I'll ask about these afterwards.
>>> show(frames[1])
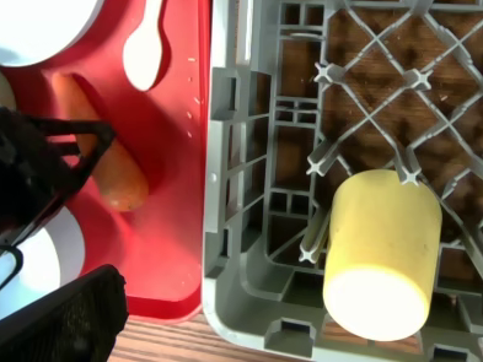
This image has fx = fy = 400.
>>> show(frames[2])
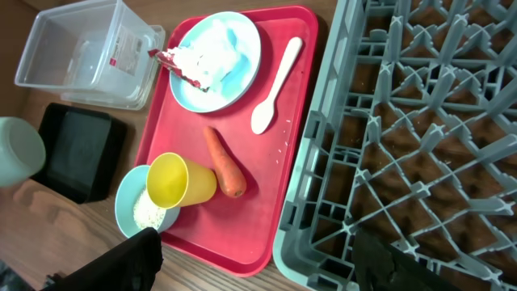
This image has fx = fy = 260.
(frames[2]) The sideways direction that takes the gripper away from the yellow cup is right.
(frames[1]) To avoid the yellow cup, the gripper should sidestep left.
